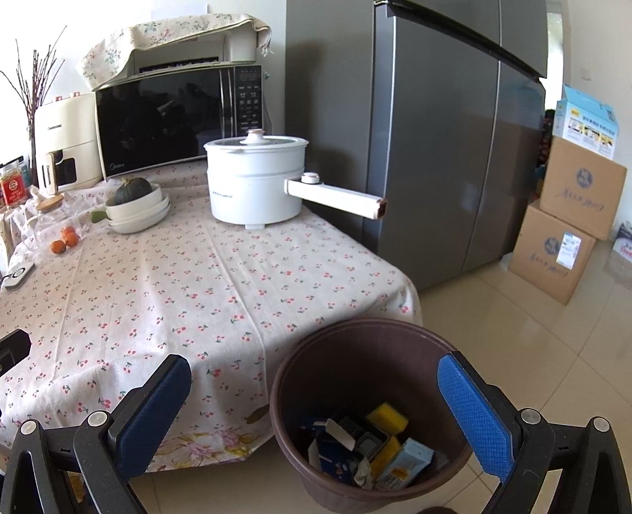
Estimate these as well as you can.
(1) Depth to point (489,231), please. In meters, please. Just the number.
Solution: 0.943
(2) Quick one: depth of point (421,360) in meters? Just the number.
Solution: 0.387
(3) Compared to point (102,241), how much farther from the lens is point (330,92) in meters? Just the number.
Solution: 0.120
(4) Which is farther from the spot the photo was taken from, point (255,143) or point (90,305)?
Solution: point (255,143)
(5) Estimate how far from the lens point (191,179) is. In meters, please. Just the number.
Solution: 0.736
